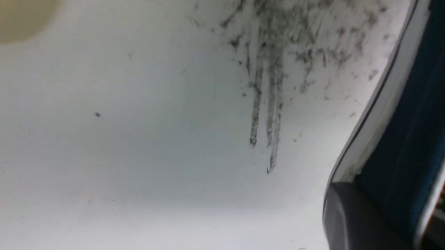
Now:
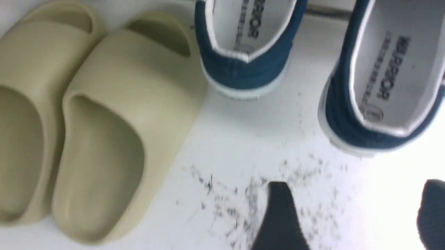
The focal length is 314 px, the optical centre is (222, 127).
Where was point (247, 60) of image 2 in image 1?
out of view
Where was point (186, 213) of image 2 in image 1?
out of view
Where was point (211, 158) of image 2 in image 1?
out of view
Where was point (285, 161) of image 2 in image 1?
out of view
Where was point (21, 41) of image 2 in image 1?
out of view
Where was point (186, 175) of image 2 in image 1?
out of view
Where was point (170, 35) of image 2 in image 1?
out of view
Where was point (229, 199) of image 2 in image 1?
out of view
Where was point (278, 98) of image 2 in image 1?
out of view
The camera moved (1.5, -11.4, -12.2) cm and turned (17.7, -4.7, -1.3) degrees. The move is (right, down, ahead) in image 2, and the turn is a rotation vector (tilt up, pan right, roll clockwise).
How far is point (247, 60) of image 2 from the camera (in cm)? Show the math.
Same point in image 1: out of view, so can't triangulate
Estimated depth ≈ 17.6 cm
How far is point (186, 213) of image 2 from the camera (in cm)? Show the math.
Same point in image 1: out of view, so can't triangulate
Estimated depth ≈ 33.0 cm
